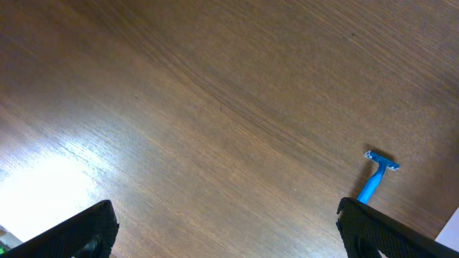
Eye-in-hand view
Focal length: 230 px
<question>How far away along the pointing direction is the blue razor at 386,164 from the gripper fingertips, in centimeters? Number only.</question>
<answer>18.5</answer>
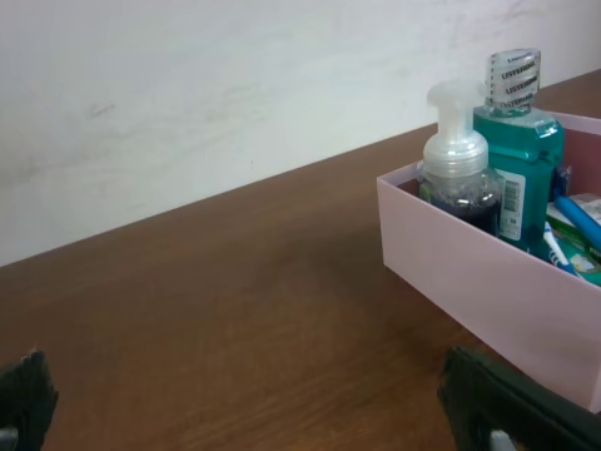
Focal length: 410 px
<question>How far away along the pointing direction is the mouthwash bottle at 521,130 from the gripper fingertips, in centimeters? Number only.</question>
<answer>20.7</answer>
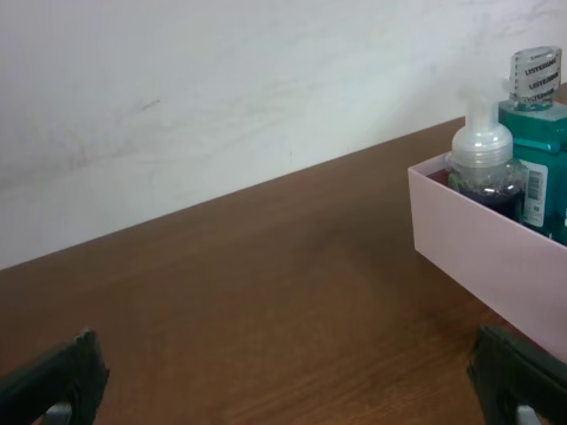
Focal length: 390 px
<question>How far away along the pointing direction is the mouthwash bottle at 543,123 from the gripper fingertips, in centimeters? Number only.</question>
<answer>20.8</answer>
